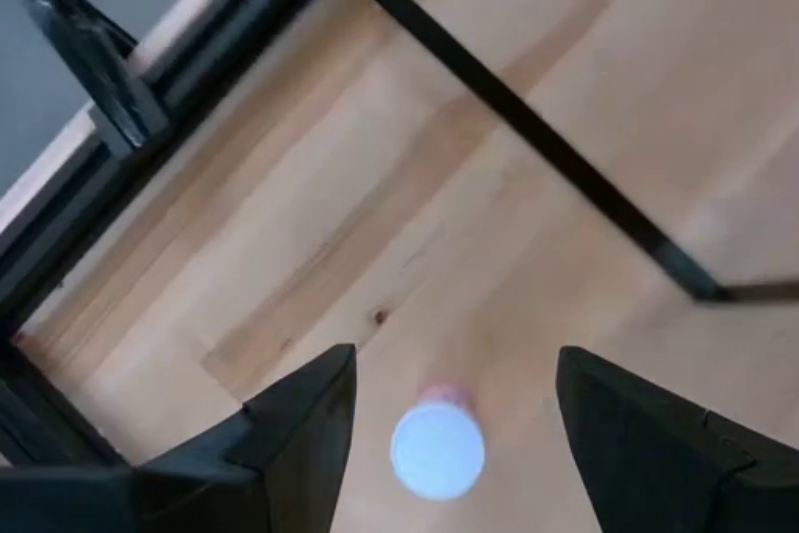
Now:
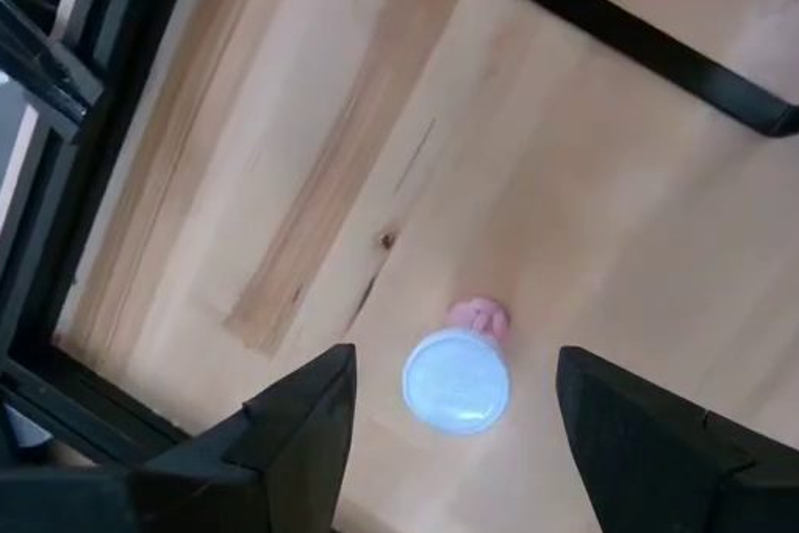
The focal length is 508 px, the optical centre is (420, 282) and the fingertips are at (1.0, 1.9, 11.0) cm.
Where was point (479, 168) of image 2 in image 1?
[473, 273]
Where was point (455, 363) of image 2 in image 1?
[438, 431]
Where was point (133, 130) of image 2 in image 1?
[167, 169]
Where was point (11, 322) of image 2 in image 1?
out of view
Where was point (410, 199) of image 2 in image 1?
[408, 286]
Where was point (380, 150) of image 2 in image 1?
[392, 239]
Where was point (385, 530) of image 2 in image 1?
out of view
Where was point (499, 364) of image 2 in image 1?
[477, 434]
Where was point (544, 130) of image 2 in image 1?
[532, 255]
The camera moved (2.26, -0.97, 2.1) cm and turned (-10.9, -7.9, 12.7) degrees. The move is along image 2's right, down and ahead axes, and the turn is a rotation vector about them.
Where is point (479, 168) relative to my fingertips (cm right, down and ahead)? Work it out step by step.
Same point in image 1: (473, 273)
Lens distortion: small
Without the rotation = (473, 273) rotated by (10.9, 7.9, -12.7) degrees = (533, 154)
Disparity in x = 533 - 479 = 54 px
Pixels from centre = 533 - 420 = 113 px
Depth = (focal length * move right - pixels from centre * move ahead) / disparity = (508 * 2.26 - 113 * 2.1) / 54 = (1148.08 - 237.3) / 54 = 910.78 / 54 = 16.9 cm
Right of the camera = (x - centre x) * depth / focal length = (479 - 420) * 16.9 / 508 = 2.0 cm
Down from the camera = (y - centre y) * depth / focal length = (168 - 282) * 16.9 / 508 = -3.8 cm
Offset = (right, down, depth) - fingertips = (2.0, -3.8, 16.9) - (1.0, 1.9, 11.0) = (1.0, -5.7, 5.9) cm
Would the fingertips close on that exact spot? no
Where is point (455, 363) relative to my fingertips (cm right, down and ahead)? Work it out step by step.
Same point in image 1: (438, 431)
Lens distortion: small
Without the rotation = (438, 431) rotated by (10.9, 7.9, -12.7) degrees = (528, 318)
Disparity in x = 528 - 455 = 73 px
Pixels from centre = 528 - 420 = 108 px
Depth = (focal length * move right - pixels from centre * move ahead) / disparity = (508 * 2.26 - 108 * 2.1) / 73 = (1148.08 - 226.8) / 73 = 921.28 / 73 = 12.6 cm
Right of the camera = (x - centre x) * depth / focal length = (455 - 420) * 12.6 / 508 = 0.9 cm
Down from the camera = (y - centre y) * depth / focal length = (363 - 282) * 12.6 / 508 = 2.0 cm
Offset = (right, down, depth) - fingertips = (0.9, 2.0, 12.6) - (1.0, 1.9, 11.0) = (-0.1, 0.1, 1.6) cm
Would the fingertips close on that exact spot? no
